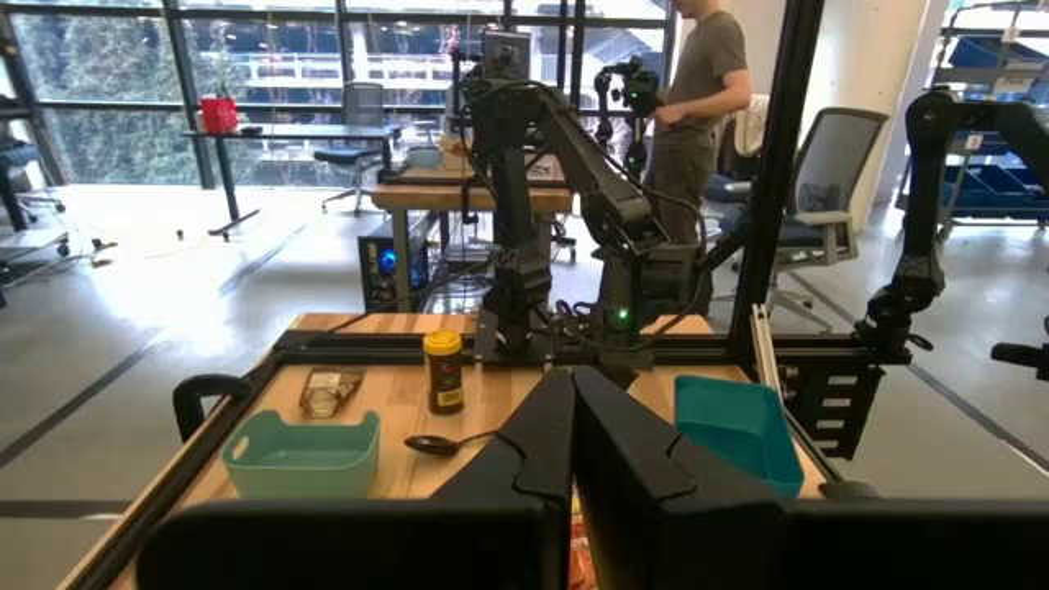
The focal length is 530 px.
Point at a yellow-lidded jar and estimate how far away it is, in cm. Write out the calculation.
Position in the image: (443, 343)
Opposite edges: (442, 330), (444, 413)
Apparent span = √((444 - 442)² + (413 - 330)²) = 83 px
Physical span ≈ 11.4 cm
Distance from the camera = focal length · physical span / apparent span = 530 · 11.4 / 83 = 72.8 cm
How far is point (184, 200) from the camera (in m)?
4.403
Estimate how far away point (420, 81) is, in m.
4.143
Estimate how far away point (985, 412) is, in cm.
217.7
